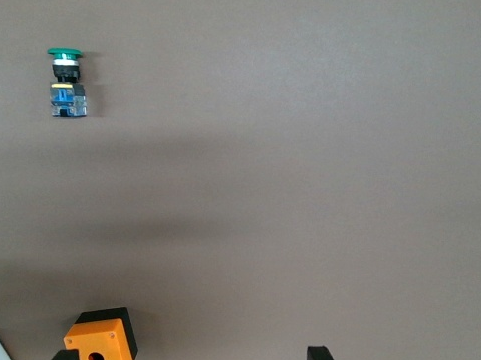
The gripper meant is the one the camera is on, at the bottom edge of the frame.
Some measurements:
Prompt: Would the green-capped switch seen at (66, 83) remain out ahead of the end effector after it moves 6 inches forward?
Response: Yes.

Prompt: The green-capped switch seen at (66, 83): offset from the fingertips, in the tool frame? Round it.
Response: Left 16 centimetres, then up 18 centimetres, then forward 31 centimetres.

